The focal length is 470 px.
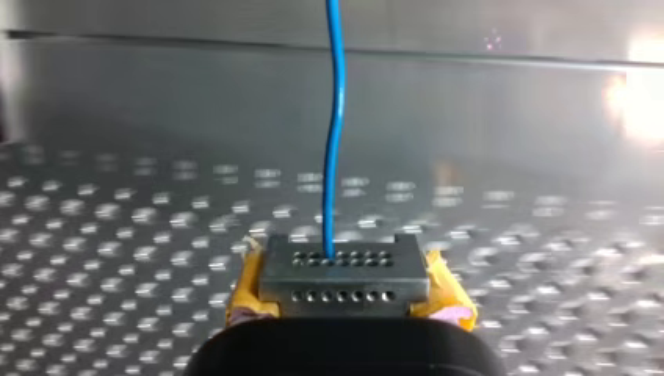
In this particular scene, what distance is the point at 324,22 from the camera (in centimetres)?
18.7

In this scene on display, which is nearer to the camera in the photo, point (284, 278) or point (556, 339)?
point (284, 278)

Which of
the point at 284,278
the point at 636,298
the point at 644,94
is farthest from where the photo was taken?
the point at 636,298

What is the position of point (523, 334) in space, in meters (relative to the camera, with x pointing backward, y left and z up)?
(-0.210, -0.084, -0.059)

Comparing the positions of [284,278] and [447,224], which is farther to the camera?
[447,224]

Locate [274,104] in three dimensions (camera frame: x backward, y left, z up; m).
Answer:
(-0.201, 0.025, 0.041)

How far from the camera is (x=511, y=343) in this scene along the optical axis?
0.21m

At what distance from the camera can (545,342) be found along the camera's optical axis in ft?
0.69

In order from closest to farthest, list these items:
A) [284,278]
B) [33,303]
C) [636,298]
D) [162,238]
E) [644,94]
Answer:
[284,278], [644,94], [636,298], [162,238], [33,303]

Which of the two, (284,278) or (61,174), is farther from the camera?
(61,174)

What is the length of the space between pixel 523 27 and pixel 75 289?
0.25 m

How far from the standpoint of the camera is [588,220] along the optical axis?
0.625 ft

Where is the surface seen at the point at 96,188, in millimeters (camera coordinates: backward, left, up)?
(-231, 116, 6)

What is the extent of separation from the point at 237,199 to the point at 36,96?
106 millimetres

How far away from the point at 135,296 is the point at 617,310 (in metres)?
0.23

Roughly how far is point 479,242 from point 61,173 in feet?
0.66

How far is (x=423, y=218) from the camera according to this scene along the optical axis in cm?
20.4

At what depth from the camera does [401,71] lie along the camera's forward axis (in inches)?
7.38

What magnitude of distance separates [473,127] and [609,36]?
56mm

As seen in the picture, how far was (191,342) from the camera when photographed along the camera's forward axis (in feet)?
0.81

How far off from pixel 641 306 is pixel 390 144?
12.4 cm

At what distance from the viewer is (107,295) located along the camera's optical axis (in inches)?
9.75

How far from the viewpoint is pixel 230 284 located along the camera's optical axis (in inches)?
9.10
